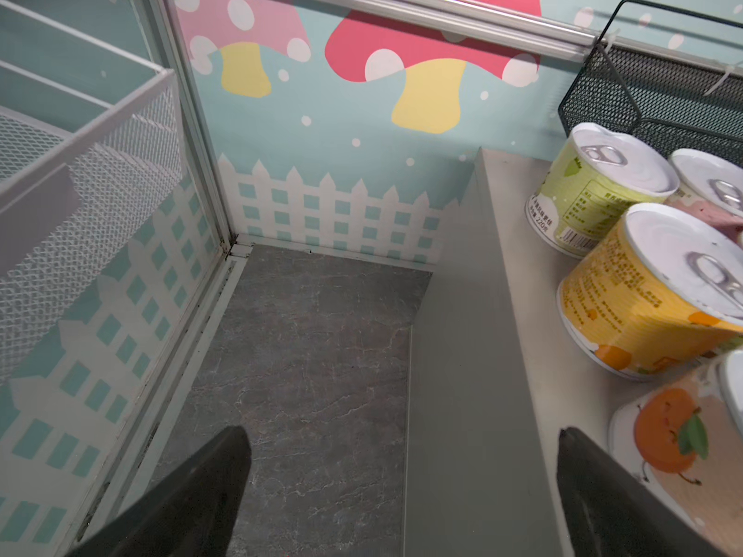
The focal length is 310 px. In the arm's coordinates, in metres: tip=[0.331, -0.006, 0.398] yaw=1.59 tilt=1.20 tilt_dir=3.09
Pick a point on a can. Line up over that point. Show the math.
Can: at (608, 172)
Where the gripper would land: (336, 537)
Offset right in the picture: about 0.132 m
Offset up in the picture: about 0.147 m
Picture right, in the arm's axes = (cos(yaw), sin(yaw)) = (cos(1.59), sin(1.59)) = (-0.019, 1.000)
Picture up, in the arm's axes = (-sin(yaw), cos(yaw)) = (-1.000, -0.019)
Move = offset right * picture right + offset up * picture up = 0.132 * (-0.019, 1.000) + 0.147 * (-1.000, -0.019) = (-0.150, 0.129) m
New position = tip + move = (0.331, -0.006) + (-0.150, 0.129) = (0.181, 0.123) m
Length of the move = sqrt((-0.150)^2 + 0.129^2) = 0.198 m
Lined up to begin with (within 0.02 m)? 0.198 >= 0.02, so no
